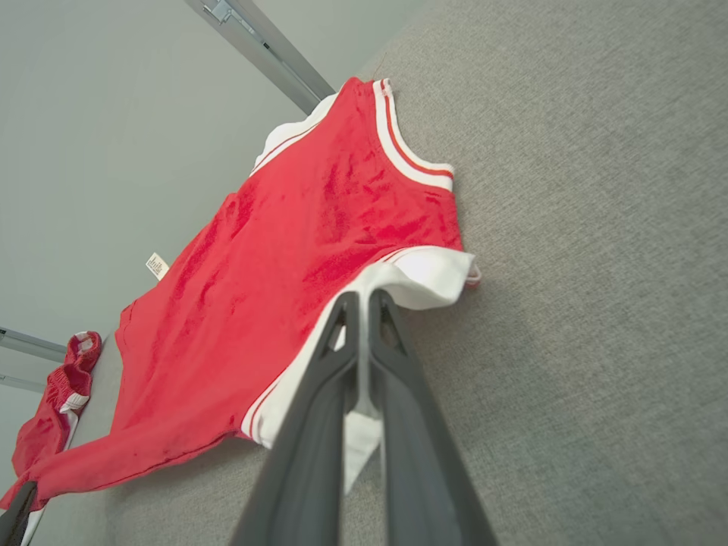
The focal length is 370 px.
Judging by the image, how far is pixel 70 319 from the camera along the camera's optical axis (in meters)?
0.91

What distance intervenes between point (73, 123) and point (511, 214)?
2.500 feet

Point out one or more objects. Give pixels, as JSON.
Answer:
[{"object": "sleeve", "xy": [425, 269]}]

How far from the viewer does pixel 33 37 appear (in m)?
0.53

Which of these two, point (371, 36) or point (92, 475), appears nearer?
point (92, 475)

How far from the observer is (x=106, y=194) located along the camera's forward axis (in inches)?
28.40

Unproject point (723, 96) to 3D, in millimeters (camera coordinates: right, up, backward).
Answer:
(149, 73, -152)

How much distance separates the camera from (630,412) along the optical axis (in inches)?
5.25

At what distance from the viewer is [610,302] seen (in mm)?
151

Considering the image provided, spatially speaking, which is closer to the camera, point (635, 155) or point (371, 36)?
point (635, 155)

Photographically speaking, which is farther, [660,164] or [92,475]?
[92,475]

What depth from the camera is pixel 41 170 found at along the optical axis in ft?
2.15

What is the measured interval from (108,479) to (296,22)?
27.05 inches

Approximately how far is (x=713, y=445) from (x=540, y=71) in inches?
7.92

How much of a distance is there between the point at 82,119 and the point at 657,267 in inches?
32.13

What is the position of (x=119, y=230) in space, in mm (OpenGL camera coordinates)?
(-528, 91, -781)

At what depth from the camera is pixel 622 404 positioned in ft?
0.45

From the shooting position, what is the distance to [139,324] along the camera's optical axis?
40.4cm
